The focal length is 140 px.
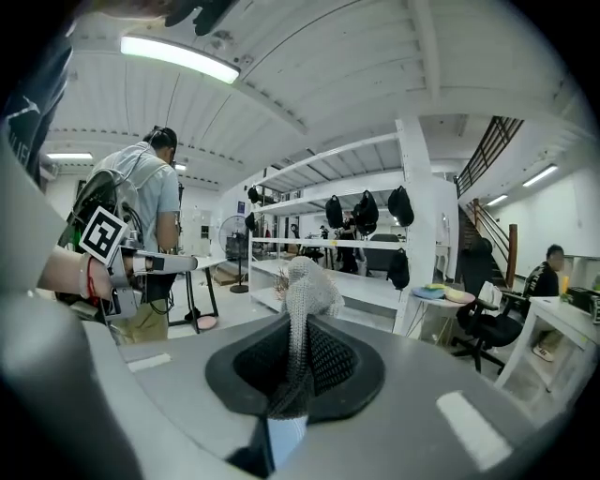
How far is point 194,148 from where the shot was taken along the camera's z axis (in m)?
2.246

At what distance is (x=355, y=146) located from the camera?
1043 mm

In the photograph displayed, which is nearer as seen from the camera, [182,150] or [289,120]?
[289,120]

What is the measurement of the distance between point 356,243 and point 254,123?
241.8 cm

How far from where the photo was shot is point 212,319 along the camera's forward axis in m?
1.366

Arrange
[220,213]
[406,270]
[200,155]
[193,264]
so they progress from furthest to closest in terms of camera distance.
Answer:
[220,213] → [200,155] → [406,270] → [193,264]

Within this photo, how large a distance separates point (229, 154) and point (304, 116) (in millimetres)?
1897

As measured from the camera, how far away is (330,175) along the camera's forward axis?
1.701 meters

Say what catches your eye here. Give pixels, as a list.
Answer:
- grey mesh cloth (307, 292)

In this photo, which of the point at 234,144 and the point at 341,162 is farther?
the point at 234,144

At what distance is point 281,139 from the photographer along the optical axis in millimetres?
2309

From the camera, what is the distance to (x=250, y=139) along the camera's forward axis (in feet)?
7.392

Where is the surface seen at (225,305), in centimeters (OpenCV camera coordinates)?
(-108.7, 93.6, 186.5)

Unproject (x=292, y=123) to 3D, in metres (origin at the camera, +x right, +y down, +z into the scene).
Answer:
(-0.085, -1.784, 1.751)

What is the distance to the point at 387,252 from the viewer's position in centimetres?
141.1

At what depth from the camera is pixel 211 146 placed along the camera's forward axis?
2.310 m

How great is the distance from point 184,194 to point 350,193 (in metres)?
4.552

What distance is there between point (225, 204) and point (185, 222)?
152.3 centimetres
